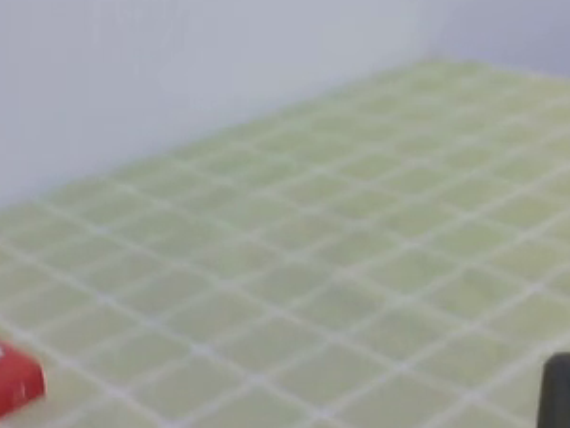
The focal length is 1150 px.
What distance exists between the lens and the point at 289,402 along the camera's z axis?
1.579 ft

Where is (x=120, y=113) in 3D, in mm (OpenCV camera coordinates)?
(-109, -67, 761)

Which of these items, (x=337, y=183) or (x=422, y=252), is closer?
(x=422, y=252)

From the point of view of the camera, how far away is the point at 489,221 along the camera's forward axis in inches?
24.93

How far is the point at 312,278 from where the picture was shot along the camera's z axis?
23.09 inches

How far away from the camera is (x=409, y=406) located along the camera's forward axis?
0.471m

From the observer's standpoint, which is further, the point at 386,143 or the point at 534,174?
the point at 386,143

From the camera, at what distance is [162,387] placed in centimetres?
50.0

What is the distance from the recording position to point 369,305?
1.815 ft

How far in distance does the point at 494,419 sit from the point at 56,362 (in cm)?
20.0

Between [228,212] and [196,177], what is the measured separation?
6.7 centimetres

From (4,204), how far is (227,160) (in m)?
0.147

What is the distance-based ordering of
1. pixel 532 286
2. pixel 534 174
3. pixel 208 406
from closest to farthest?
pixel 208 406 → pixel 532 286 → pixel 534 174

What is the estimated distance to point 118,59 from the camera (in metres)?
0.749

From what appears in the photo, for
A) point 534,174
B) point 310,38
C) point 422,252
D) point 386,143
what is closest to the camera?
point 422,252

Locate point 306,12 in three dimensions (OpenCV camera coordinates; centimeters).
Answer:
(1.6, -14.9, 84.6)

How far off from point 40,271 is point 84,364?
0.114m

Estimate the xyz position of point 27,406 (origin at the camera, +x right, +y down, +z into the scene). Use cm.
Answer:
(-11.1, 8.3, 49.5)

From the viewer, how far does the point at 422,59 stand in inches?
37.10

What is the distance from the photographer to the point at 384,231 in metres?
0.631

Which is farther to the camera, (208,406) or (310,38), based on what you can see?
(310,38)

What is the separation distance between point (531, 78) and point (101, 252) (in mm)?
385

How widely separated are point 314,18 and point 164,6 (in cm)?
13.7
